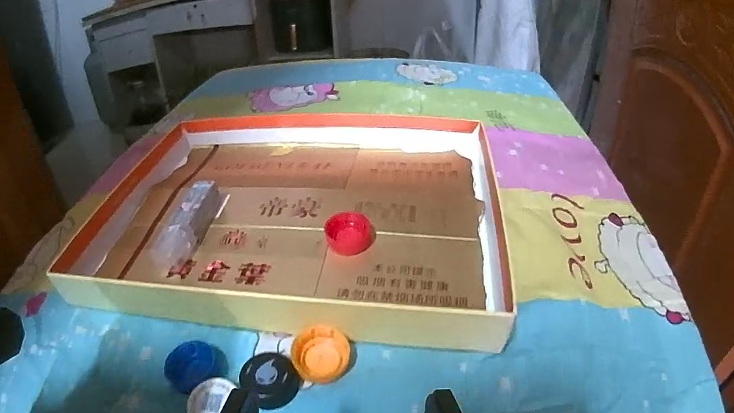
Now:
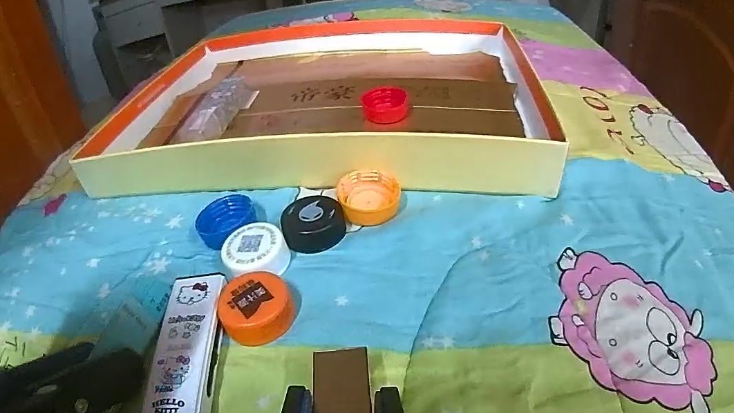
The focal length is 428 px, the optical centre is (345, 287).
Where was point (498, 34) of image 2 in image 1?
[474, 134]
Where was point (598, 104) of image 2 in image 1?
[567, 219]
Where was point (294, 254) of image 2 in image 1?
hidden
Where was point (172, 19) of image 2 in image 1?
[163, 48]
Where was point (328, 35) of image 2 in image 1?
[303, 126]
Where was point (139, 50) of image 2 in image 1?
[129, 77]
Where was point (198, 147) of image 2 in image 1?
[164, 289]
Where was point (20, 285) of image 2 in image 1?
[7, 391]
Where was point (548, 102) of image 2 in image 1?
[506, 244]
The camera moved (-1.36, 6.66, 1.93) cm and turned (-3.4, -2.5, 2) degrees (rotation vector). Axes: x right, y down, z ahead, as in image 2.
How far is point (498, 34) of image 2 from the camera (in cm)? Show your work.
Match in image 1: (474, 134)
Lens distortion: too large to triangulate
Depth by eye ≈ 32.2 cm
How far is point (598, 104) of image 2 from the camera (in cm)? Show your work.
Match in image 1: (567, 219)
Lens distortion: too large to triangulate
Depth by eye ≈ 27.0 cm
